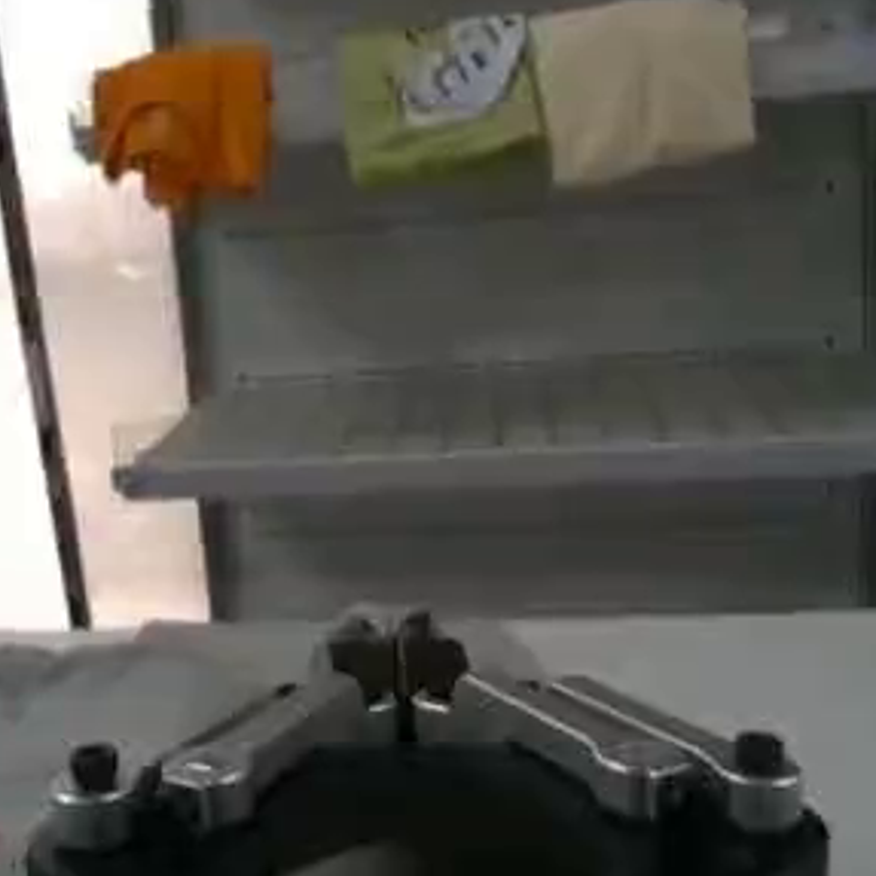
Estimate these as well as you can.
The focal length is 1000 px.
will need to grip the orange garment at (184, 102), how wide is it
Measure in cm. about 18.0 centimeters
